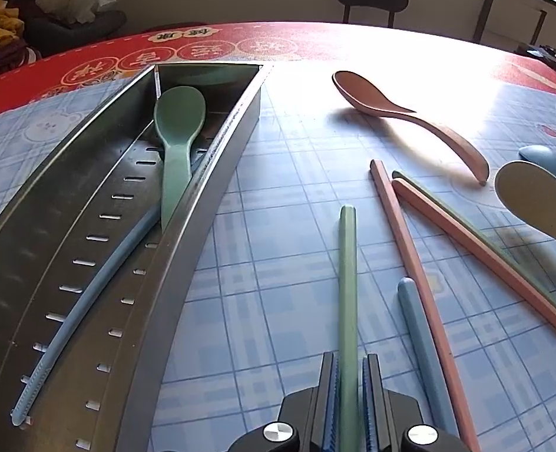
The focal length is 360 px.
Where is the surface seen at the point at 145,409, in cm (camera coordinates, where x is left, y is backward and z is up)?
(4.6, -10.1, -5.6)

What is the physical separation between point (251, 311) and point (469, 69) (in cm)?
45.9

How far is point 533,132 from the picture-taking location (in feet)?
0.964

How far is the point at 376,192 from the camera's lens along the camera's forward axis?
0.202 m

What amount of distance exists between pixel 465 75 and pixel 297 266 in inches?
15.11

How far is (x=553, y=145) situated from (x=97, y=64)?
1.721ft

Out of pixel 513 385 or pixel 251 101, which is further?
pixel 251 101

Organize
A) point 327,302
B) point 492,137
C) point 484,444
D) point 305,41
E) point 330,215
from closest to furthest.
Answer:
1. point 484,444
2. point 327,302
3. point 330,215
4. point 492,137
5. point 305,41

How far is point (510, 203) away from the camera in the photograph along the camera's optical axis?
17.9 cm

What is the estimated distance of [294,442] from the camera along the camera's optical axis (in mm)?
73

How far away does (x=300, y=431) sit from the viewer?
0.258 feet

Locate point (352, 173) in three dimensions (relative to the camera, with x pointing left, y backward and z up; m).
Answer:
(-0.044, -0.214, 0.032)

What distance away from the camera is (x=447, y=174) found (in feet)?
0.723

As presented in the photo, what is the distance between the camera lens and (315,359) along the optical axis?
0.129 meters

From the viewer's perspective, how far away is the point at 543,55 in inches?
38.68

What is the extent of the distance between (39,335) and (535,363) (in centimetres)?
22.2

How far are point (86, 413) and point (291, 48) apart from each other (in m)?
0.410

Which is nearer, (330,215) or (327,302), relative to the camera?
(327,302)

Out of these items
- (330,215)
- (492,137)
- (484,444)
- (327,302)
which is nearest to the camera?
(484,444)

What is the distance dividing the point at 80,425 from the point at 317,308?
10.7 centimetres

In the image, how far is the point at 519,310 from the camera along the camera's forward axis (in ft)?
0.467

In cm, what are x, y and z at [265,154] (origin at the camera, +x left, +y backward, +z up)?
(0.8, -22.6, 4.5)

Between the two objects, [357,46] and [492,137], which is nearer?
[492,137]
